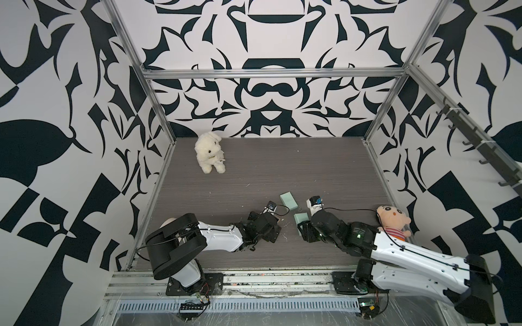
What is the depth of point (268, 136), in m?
1.262
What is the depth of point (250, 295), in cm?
73.6
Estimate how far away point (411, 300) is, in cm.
72.5
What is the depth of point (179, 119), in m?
1.167
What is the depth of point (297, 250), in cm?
83.4
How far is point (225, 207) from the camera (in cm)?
95.2
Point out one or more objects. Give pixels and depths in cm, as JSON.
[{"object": "white plush bunny", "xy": [210, 154], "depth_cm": 95.1}]
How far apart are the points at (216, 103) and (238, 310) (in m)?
0.912
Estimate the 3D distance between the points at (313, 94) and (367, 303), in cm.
91.3
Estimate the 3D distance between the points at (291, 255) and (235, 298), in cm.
25.7
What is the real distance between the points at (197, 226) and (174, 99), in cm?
78.7
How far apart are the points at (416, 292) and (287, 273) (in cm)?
40.7
